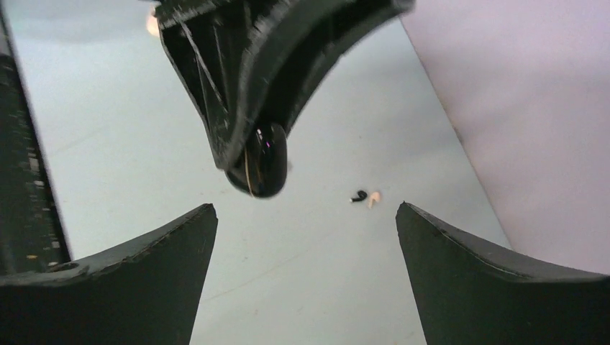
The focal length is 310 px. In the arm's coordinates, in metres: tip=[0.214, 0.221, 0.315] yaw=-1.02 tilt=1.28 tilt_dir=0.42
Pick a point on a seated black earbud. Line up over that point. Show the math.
Seated black earbud: at (257, 175)
Going straight down, the gripper lands at: (215, 261)
Offset right in the image ≈ -0.019 m, ignoring height (the point only appears right of the landing spot because of the viewpoint)
Offset up in the image ≈ 0.022 m
Image right, in the arm's axes = (cos(yaw), sin(yaw)) = (cos(-1.02), sin(-1.02)) = (0.523, -0.852)
Image up, in the arm's axes = (-sin(yaw), cos(yaw)) = (0.852, 0.523)
Move = offset right × image right + offset up × image up = -0.019 × (0.523, -0.852) + 0.022 × (0.852, 0.523) = (0.009, 0.028) m
Goal = tip + move = (0.214, 0.221) + (0.009, 0.028) = (0.223, 0.249) m
Distance to move = √(0.009² + 0.028²) = 0.029 m
Lined up before moving (within 0.02 m)? 0.029 ≥ 0.02, so no
